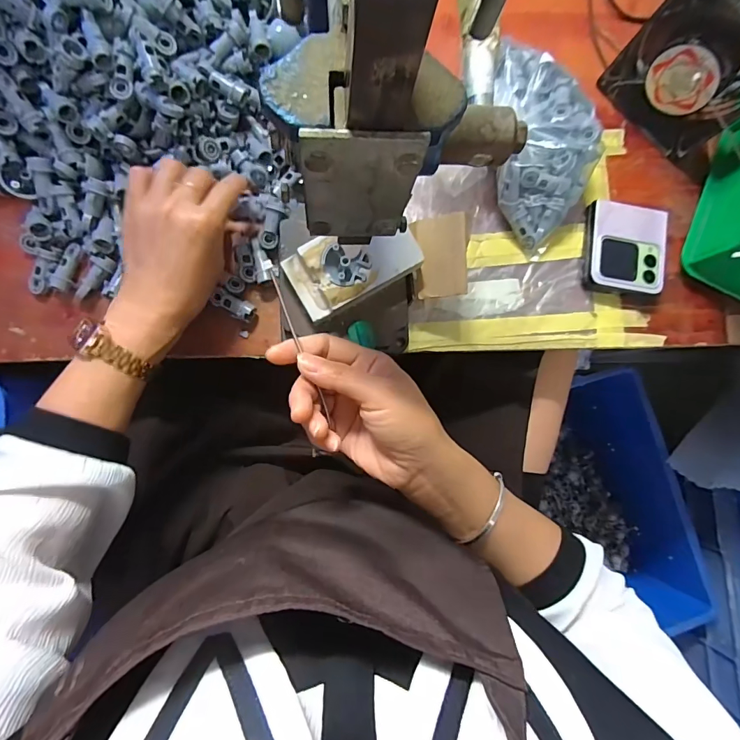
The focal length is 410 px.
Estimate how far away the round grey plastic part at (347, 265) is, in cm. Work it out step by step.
Edges: (321, 264), (371, 264)
True span across the line of sight ≈ 4.1 cm
Apparent span = 371 − 321 = 50 px
Distance from the camera = focal length × true span / apparent span = 410 × 4.1 / 50 = 33.6 cm
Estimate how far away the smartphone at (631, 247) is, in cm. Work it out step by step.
Edges: (626, 204), (626, 293)
True span across the line of sight ≈ 8.8 cm
Apparent span = 293 − 204 = 89 px
Distance from the camera = focal length × true span / apparent span = 410 × 8.8 / 89 = 40.5 cm
